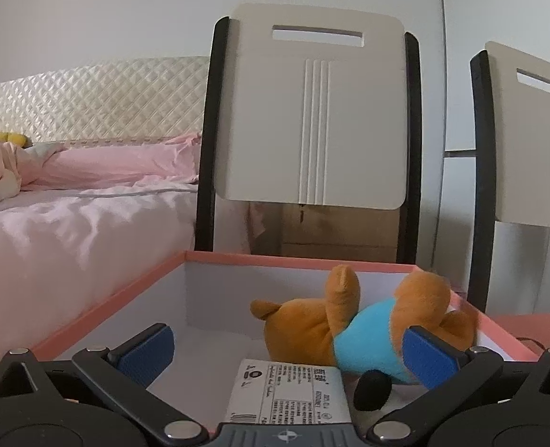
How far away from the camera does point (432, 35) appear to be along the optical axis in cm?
129.4

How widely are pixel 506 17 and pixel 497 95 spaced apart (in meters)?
0.67

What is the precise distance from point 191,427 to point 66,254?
0.24m

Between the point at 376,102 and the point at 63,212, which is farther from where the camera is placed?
the point at 376,102

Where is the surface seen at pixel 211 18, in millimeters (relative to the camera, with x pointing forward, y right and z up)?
(1305, -273, 866)

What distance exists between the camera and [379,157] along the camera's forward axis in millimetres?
516

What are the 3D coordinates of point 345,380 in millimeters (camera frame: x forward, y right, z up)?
(282, 61, -135)

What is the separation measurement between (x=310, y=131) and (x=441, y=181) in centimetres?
108.7

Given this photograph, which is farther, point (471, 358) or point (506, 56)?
point (506, 56)

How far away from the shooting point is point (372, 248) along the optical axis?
1.00 metres

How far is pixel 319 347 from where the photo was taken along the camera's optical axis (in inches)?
11.69

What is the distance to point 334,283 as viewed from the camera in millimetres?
283

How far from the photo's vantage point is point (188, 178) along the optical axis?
89.6 cm

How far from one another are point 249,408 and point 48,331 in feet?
0.45

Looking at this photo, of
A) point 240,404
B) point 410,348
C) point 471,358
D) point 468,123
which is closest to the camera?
point 471,358

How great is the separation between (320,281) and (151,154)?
713 millimetres

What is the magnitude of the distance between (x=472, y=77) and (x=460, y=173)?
0.80 metres

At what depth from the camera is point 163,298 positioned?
1.200 feet

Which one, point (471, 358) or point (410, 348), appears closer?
point (471, 358)

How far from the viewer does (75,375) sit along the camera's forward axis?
7.9 centimetres

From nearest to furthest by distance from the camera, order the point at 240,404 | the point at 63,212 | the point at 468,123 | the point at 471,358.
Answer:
the point at 471,358, the point at 240,404, the point at 63,212, the point at 468,123

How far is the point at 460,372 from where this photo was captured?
0.08 m

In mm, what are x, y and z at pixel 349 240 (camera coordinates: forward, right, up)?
(986, 209, -47)
